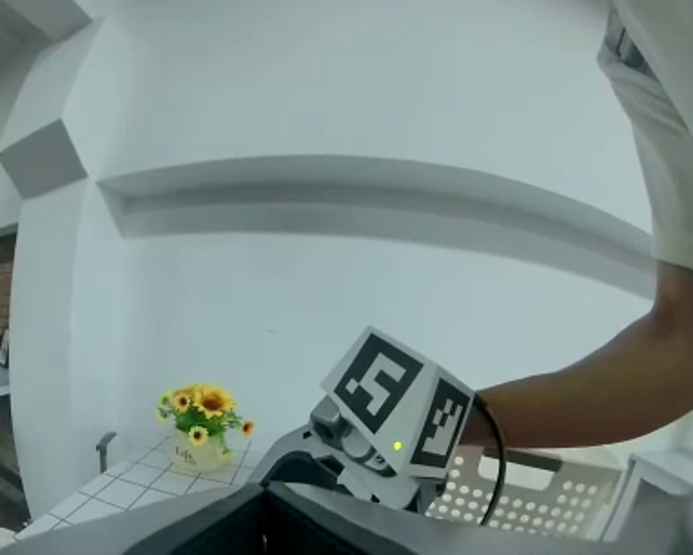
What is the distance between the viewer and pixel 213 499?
0.230ft

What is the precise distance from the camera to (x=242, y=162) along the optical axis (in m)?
0.69

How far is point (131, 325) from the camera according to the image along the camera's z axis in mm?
737

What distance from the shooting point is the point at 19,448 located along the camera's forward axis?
16.73 inches

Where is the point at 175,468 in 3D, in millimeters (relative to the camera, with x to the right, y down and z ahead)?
(-316, 365, 369)

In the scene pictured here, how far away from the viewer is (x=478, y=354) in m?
0.78

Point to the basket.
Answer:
[539, 496]

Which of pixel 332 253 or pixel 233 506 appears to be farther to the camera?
pixel 332 253

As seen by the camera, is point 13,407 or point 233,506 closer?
point 233,506

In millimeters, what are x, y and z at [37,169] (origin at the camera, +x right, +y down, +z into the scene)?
(-988, -459, 559)

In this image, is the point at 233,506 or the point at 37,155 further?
the point at 37,155

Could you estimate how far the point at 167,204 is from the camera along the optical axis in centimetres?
80.9

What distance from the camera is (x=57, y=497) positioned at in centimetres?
41.1

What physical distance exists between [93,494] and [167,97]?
1077 mm

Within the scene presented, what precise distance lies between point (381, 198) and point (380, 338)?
0.70 metres

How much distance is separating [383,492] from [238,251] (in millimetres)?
767

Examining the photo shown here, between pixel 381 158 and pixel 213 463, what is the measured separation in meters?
0.78

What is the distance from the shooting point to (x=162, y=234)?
792 mm
